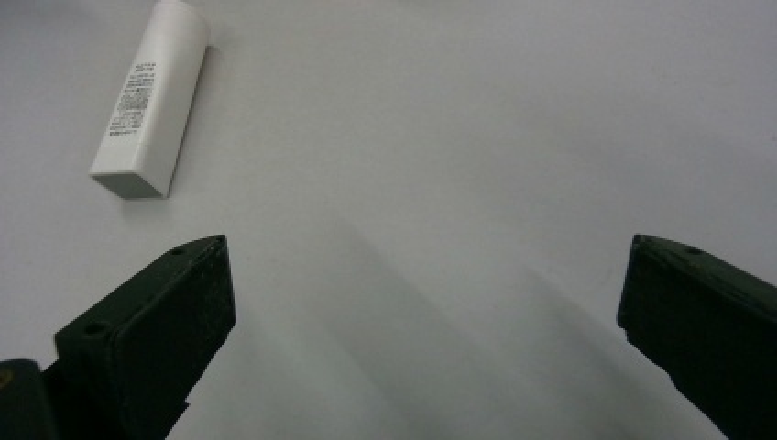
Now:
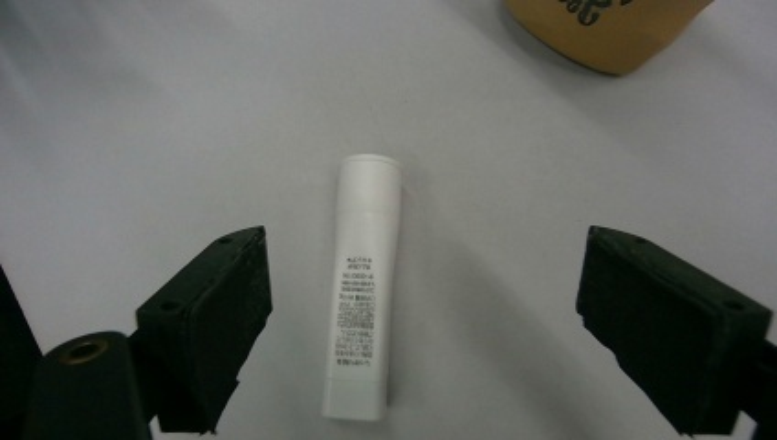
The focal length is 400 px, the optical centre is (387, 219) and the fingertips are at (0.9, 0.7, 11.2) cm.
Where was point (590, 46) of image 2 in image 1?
out of view
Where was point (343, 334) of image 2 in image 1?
[120, 115]
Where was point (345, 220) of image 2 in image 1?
[142, 44]
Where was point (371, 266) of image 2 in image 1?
[154, 68]
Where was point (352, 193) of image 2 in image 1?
[153, 25]
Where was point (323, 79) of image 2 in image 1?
out of view
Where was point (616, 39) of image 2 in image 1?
out of view
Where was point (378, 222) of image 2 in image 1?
[168, 41]
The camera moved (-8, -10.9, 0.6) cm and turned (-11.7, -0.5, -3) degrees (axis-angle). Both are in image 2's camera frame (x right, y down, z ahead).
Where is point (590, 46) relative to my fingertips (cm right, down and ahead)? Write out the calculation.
Same point in image 1: out of view, so can't triangulate
Depth by eye ≈ 15.5 cm
Right of the camera ≈ 8.0 cm
Down from the camera ≈ -6.8 cm
Offset = (right, down, depth) - fingertips = (8.0, -6.8, 15.5) - (0.9, 0.7, 11.2) = (7.1, -7.5, 4.3) cm
If I closed now, would that point be between the fingertips? no
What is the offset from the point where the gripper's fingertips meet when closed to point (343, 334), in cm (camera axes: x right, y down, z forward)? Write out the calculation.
Same point in image 1: (120, 115)
Lens distortion: small
Without the rotation = (120, 115) rotated by (11.7, 0.5, 3) degrees = (112, 7)
Shift in y = 7 - 334 = -327 px
Pixels from centre = 7 - 219 = -212 px
Depth = (focal length × move down - pixels from centre × move ahead) / shift = (400 × (-10.9) - (-212) × 0.6) / (-327) = (-4360 - (-127.2)) / (-327) = -4232.8 / (-327) = 12.9 cm
Right of the camera = (x - centre x) × depth / focal length = (343 - 387) × 12.9 / 400 = -1.4 cm
Down from the camera = (y - centre y) × depth / focal length = (334 - 219) × 12.9 / 400 = 3.7 cm
Offset = (right, down, depth) - fingertips = (-1.4, 3.7, 12.9) - (0.9, 0.7, 11.2) = (-2.3, 3.0, 1.7) cm
If I closed now, would that point be between the fingertips? no
